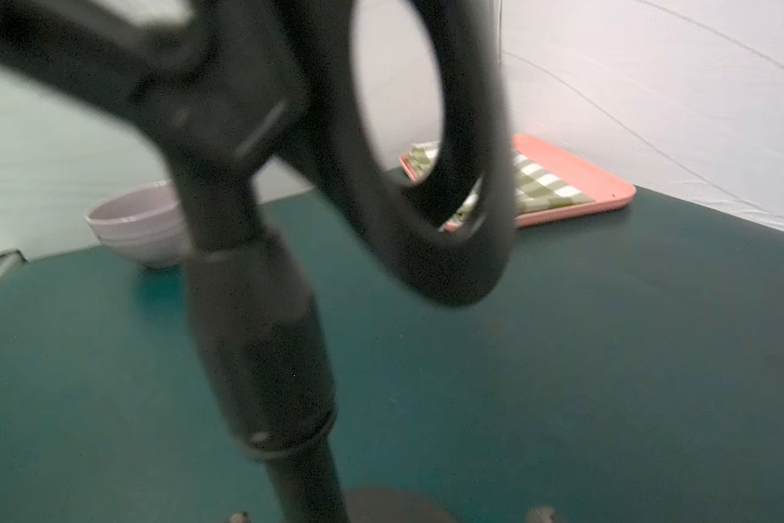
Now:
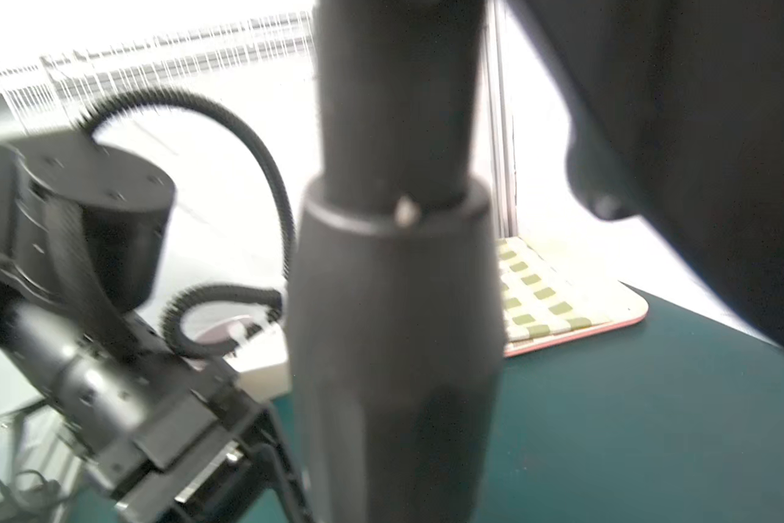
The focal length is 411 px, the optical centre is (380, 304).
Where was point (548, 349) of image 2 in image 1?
[526, 227]
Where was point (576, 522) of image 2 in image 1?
[545, 378]
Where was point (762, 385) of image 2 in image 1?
[757, 260]
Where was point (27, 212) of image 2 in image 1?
out of view
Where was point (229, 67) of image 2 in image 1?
out of view
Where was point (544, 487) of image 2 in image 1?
[510, 347]
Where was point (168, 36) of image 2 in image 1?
out of view
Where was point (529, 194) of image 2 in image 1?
[512, 87]
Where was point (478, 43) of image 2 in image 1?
moved
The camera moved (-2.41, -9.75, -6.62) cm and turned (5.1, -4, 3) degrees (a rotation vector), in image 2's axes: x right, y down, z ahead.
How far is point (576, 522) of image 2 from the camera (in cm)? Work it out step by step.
Match in image 1: (545, 378)
Lens distortion: small, but non-square pixels can throw off triangulation
Depth by eye ≈ 32.3 cm
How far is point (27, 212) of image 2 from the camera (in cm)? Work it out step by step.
Match in image 1: out of view, so can't triangulate
Depth by eye ≈ 15.7 cm
